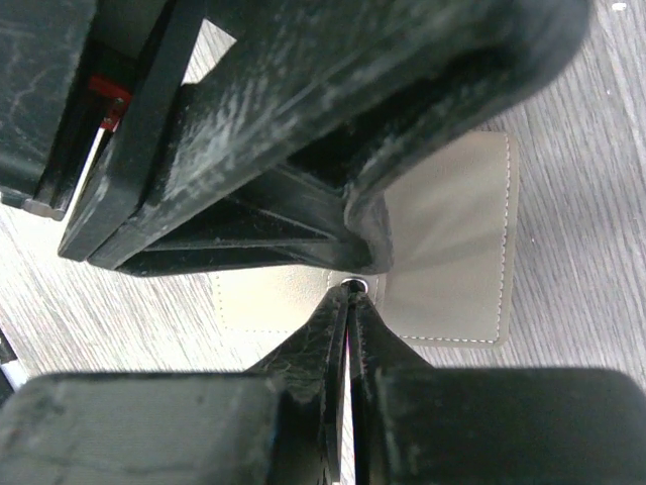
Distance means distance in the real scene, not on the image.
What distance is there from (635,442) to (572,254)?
0.475 ft

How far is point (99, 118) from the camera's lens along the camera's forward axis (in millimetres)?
85

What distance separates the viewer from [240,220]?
93 mm

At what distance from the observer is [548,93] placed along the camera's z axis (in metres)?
0.145

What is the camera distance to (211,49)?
0.167 metres

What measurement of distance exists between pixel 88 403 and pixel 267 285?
0.412ft

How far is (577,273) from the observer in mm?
157

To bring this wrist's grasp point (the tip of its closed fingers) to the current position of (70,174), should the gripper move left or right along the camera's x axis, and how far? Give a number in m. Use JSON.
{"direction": "left", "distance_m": 0.055}

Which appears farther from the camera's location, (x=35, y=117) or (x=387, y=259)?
(x=387, y=259)

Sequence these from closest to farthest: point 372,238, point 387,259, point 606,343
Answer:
point 372,238, point 387,259, point 606,343

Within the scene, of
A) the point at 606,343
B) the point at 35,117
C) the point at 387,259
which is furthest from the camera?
the point at 606,343

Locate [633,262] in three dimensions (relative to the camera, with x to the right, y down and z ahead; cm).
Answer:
(11.5, 0.7, 15.2)

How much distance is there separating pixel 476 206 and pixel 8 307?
0.714ft

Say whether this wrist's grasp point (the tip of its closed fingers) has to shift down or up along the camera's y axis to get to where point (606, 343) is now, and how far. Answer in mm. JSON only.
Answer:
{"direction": "down", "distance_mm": 19}

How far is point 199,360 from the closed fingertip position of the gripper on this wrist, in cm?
9.0

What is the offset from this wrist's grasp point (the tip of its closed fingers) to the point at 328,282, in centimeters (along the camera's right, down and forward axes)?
(-0.6, -0.6, 0.2)

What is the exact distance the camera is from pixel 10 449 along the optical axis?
3.3cm

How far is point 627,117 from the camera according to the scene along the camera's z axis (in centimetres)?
14.1

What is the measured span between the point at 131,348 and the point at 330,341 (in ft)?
0.473

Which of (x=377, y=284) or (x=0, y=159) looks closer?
(x=0, y=159)

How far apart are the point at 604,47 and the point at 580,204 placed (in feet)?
0.173

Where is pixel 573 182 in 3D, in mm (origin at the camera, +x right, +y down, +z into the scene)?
(90, -22, 150)

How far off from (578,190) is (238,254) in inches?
4.76

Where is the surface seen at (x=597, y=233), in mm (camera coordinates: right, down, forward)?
(101, -3, 152)

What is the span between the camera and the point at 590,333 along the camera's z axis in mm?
161

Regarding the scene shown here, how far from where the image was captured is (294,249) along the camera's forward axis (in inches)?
4.59

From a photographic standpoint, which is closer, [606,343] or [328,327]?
[328,327]
